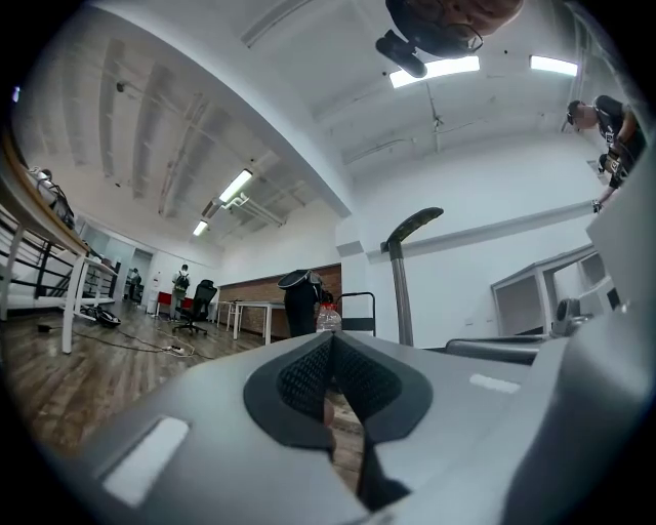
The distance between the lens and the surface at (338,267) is 10209 mm.
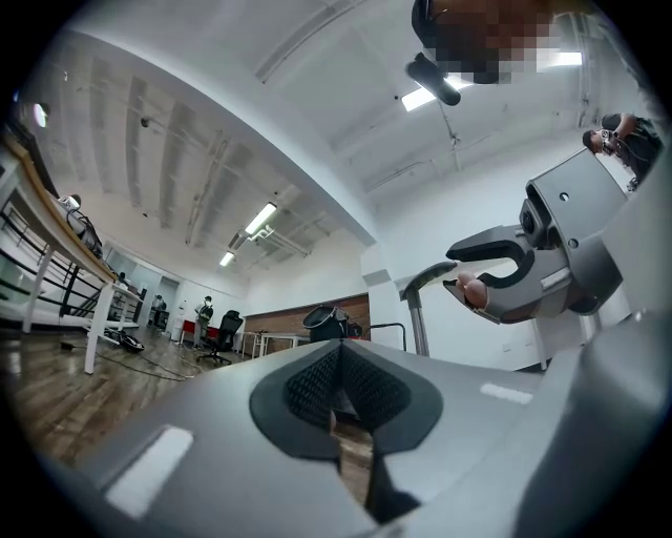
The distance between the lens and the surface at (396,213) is 10001 mm.
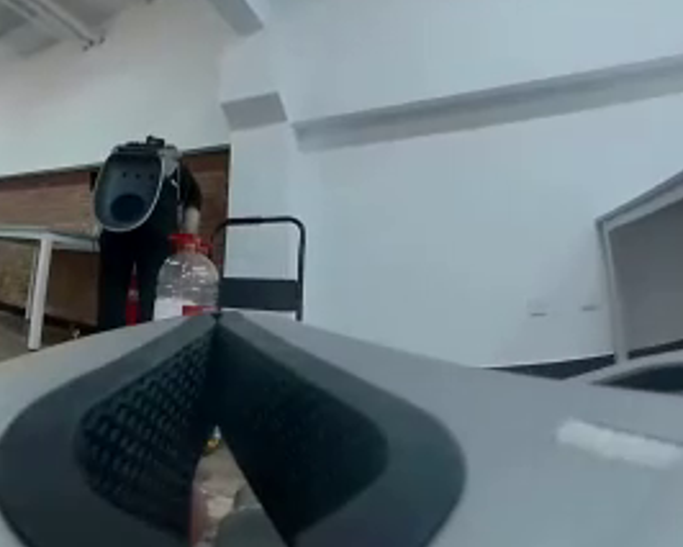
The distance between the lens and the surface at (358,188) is 8517 mm.
